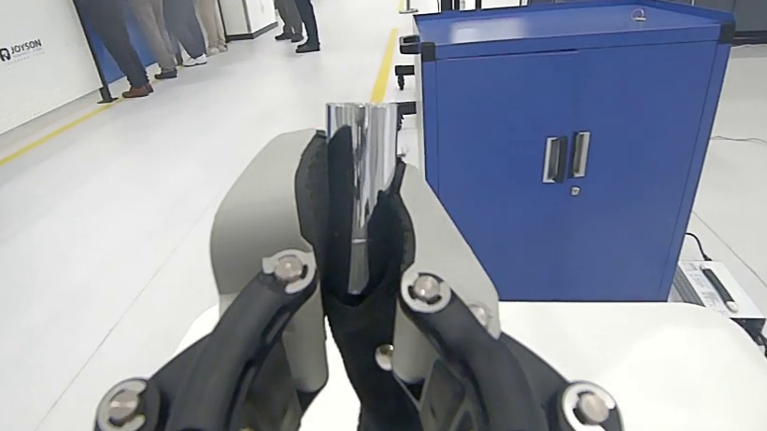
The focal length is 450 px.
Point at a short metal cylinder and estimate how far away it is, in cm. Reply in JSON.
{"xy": [374, 123], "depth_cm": 11.3}
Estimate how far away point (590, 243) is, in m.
1.090
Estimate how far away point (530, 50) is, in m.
0.900
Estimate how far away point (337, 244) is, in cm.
11.1
